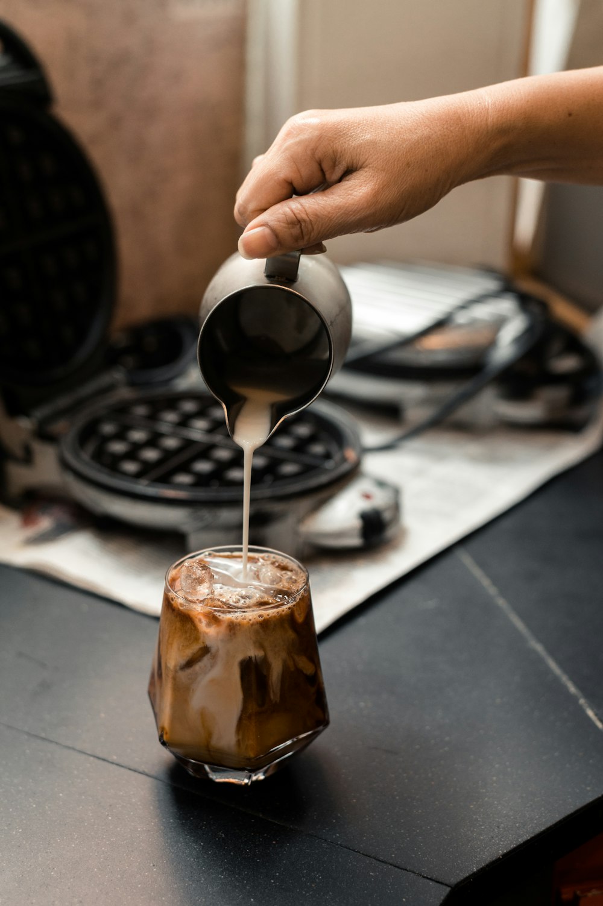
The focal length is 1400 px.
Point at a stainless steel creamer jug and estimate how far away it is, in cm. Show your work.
Location: (274, 331)
Edges: (227, 424), (321, 255)
Size in the image = √((321 − 227)² + (424 − 255)²) = 193 px
Real size ≈ 9.7 cm
Distance = focal length × real size / size in the image = 1400 × 9.7 / 193 = 70.4 cm
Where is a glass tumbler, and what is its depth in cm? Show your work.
Location: (236, 663)
Edges: (236, 783), (237, 547)
Size in the image = √((237 − 236)² + (783 − 547)²) = 236 px
Real size ≈ 11.1 cm
Distance = focal length × real size / size in the image = 1400 × 11.1 / 236 = 65.8 cm
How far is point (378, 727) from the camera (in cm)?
74.0
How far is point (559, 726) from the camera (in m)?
0.74
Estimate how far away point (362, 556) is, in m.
0.91
